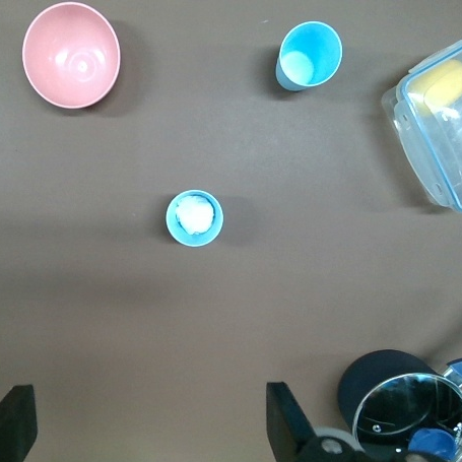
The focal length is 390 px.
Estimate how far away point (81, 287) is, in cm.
64.3
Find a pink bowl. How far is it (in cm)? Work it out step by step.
Pixel: (70, 48)
Endpoints: (22, 55), (120, 55)
Size in pixels = 120 - 22 = 98 px
Real size: about 13.4 cm
Distance from the camera = focal length * real size / size in pixels = 390 * 13.4 / 98 = 53.3 cm
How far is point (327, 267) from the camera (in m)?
0.612
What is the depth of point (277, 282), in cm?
62.2
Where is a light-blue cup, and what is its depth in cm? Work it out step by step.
Pixel: (310, 58)
Endpoints: (308, 21), (308, 87)
Size in pixels = 87 - 21 = 66 px
Real size: about 8.6 cm
Distance from the camera = focal length * real size / size in pixels = 390 * 8.6 / 66 = 50.8 cm
